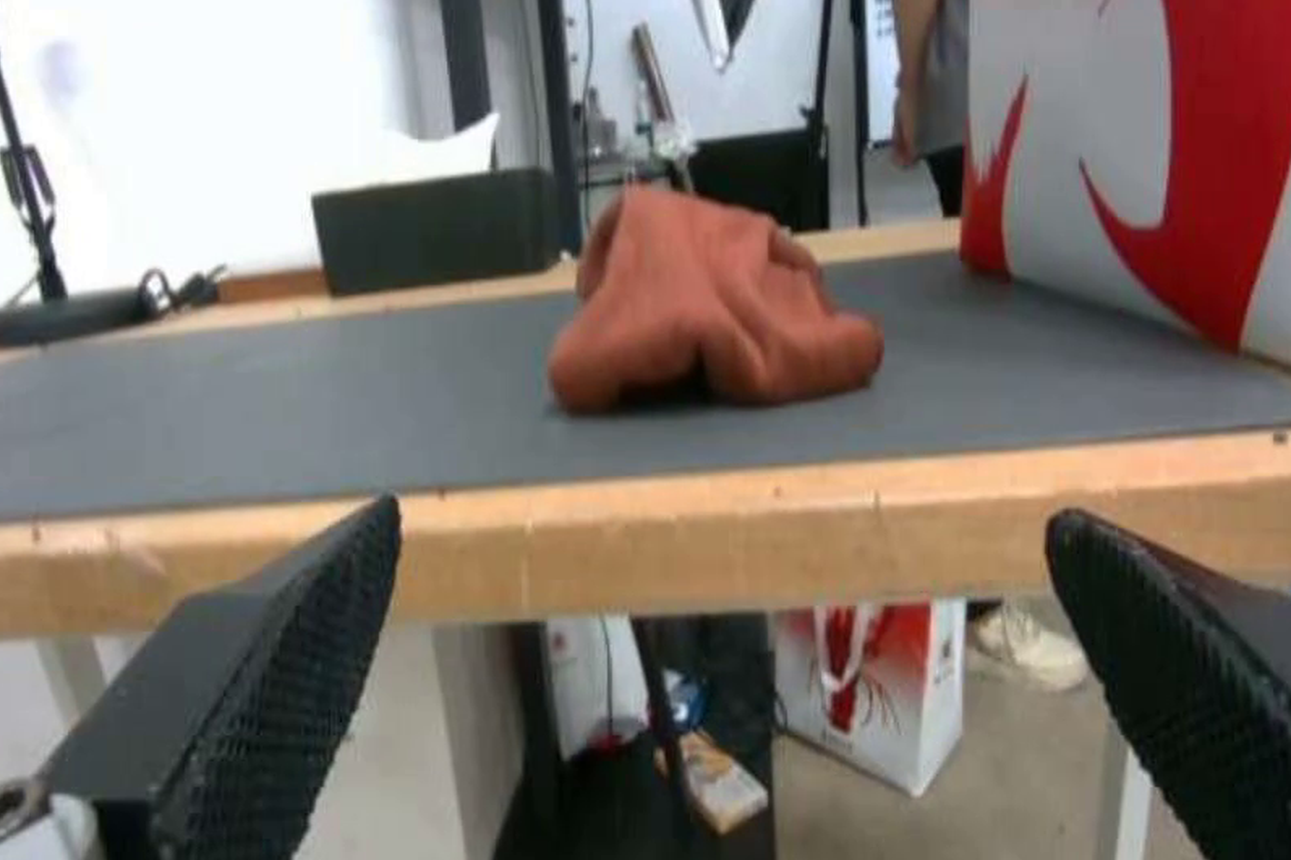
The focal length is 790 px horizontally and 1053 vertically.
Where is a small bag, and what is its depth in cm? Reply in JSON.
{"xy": [870, 684], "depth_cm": 136.9}
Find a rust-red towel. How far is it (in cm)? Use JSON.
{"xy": [708, 303], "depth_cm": 30.1}
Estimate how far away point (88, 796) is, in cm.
6.7
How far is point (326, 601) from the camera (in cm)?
9.7
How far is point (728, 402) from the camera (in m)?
0.314
